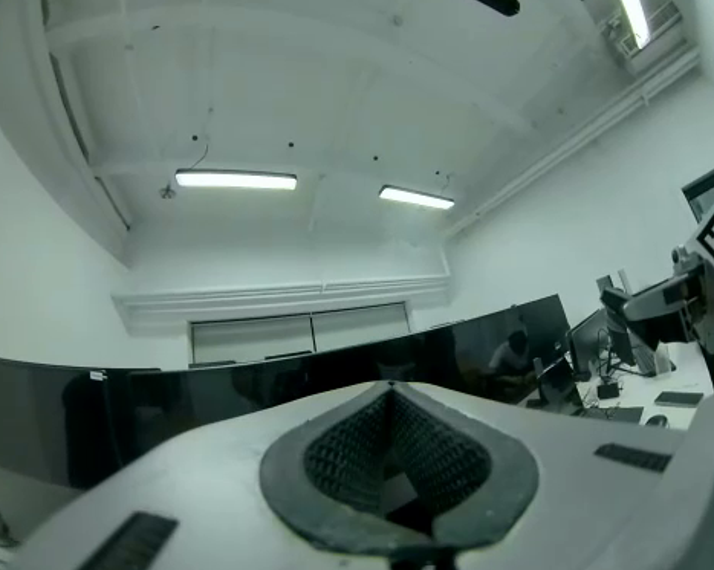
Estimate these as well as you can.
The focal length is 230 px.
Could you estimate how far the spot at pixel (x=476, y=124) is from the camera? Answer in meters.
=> From the lens, the spot at pixel (x=476, y=124) is about 2.28 m away.
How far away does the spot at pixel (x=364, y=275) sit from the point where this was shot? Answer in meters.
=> The spot at pixel (x=364, y=275) sits 3.77 m from the camera.
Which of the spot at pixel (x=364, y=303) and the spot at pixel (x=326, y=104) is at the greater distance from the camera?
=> For the spot at pixel (x=364, y=303) versus the spot at pixel (x=326, y=104), the deeper object is the spot at pixel (x=364, y=303).
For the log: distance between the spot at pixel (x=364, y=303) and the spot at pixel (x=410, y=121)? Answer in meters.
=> distance from the spot at pixel (x=364, y=303) to the spot at pixel (x=410, y=121) is roughly 2.88 m
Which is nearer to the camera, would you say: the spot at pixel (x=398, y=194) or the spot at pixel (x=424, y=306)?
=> Between the spot at pixel (x=398, y=194) and the spot at pixel (x=424, y=306), the lens is nearest to the spot at pixel (x=398, y=194).
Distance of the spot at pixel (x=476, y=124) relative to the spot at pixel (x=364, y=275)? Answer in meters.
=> A straight line from the spot at pixel (x=364, y=275) to the spot at pixel (x=476, y=124) would be 2.76 m long.
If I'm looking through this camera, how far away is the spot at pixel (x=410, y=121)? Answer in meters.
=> Along the camera's viewing axis, the spot at pixel (x=410, y=121) is 2.24 m out.
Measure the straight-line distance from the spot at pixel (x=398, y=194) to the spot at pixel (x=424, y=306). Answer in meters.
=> The vector from the spot at pixel (x=398, y=194) to the spot at pixel (x=424, y=306) has a length of 2.43 m.
